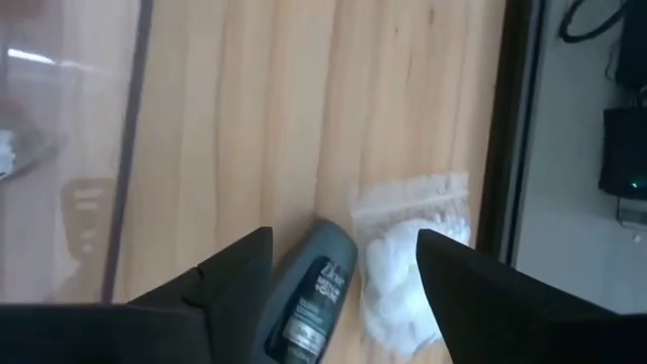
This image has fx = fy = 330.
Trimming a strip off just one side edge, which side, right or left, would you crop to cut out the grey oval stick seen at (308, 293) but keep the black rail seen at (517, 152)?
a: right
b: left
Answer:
b
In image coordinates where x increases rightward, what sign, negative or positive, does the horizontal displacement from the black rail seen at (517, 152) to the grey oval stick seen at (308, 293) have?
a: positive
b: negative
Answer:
b
